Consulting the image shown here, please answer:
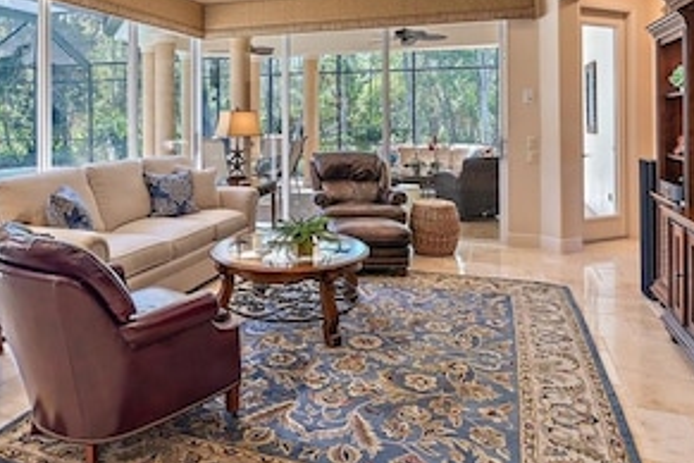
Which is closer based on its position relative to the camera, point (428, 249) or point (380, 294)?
point (380, 294)

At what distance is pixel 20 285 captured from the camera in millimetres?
2067

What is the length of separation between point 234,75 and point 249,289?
3.28 m

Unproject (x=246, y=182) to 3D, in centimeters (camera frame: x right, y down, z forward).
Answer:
(-115, -59, 632)

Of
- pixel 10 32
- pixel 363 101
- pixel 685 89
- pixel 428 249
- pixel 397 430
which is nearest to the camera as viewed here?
pixel 397 430

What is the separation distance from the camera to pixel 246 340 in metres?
3.51

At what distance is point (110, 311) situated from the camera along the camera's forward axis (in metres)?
2.09

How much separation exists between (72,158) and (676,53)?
4.79m

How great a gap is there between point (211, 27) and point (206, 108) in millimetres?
1009

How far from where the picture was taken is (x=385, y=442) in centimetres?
252

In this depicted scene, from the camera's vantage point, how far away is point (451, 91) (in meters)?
6.55

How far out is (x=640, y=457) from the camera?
2.51 m

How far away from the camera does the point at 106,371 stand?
2144 mm

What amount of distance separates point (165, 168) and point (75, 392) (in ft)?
10.4

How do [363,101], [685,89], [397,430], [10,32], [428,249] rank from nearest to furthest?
[397,430] → [685,89] → [10,32] → [428,249] → [363,101]

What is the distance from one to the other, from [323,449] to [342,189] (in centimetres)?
314

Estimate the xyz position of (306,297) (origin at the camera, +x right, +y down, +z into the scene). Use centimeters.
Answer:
(-32, 42, 425)

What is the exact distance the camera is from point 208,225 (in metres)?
4.56

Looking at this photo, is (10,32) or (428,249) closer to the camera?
(10,32)

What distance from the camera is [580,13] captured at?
5.68 metres

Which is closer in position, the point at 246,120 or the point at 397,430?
the point at 397,430

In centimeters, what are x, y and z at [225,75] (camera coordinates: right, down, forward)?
(-154, -197, 680)

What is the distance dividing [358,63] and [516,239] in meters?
2.57
